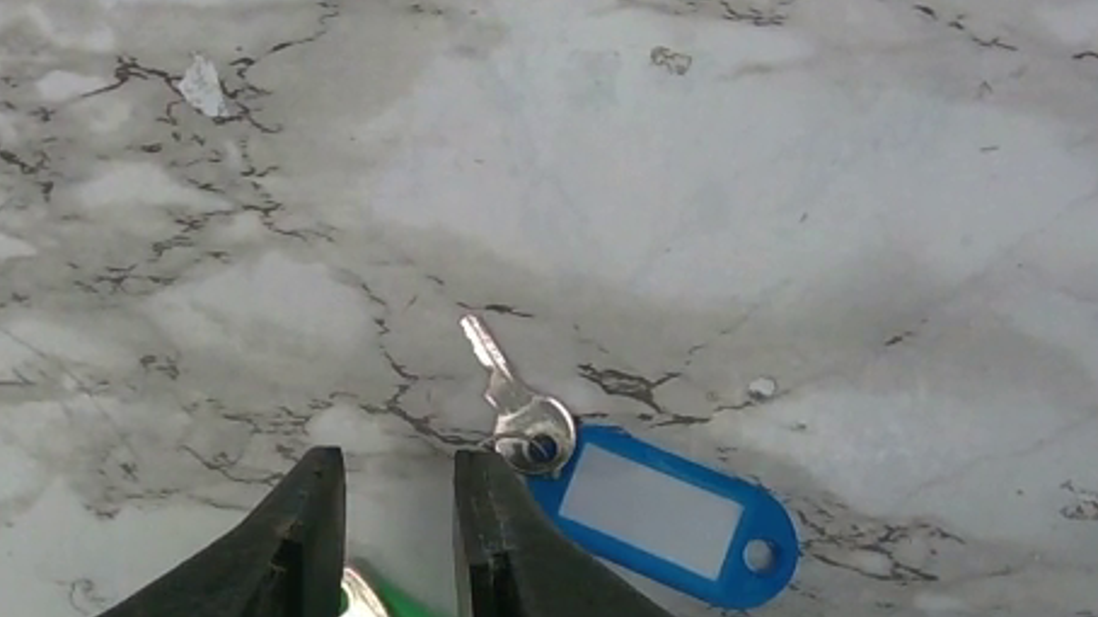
Prompt: To make space for a caption beside the blue tag seen at <697, 528>, away from the small silver key seen at <530, 436>, should the image be padded on the left or right edge? Answer in JSON.
Response: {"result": "right"}

Prompt: If this photo were flipped top to bottom, would the blue tag seen at <697, 528> appear to the right or left of the small silver key seen at <530, 436>? Answer in JSON.
Response: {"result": "right"}

